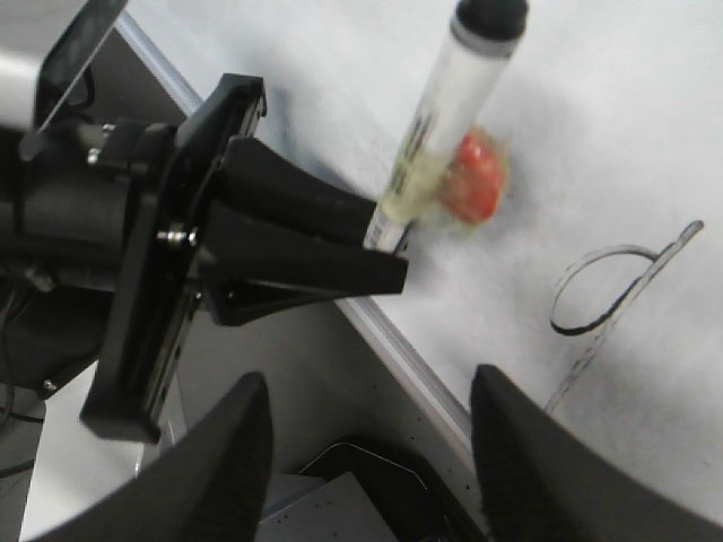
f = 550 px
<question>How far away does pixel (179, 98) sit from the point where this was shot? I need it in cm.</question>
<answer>Close to 38.7 centimeters.</answer>
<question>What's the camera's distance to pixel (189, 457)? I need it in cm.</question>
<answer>It's 8.1 centimeters away.</answer>
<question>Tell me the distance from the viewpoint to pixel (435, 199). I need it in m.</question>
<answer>Around 0.168 meters.</answer>
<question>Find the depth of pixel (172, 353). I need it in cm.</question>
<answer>The depth is 18.4 centimeters.</answer>
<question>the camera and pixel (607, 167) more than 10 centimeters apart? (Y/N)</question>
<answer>Y</answer>
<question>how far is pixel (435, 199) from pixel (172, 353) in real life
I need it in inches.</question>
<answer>Close to 3.9 inches.</answer>
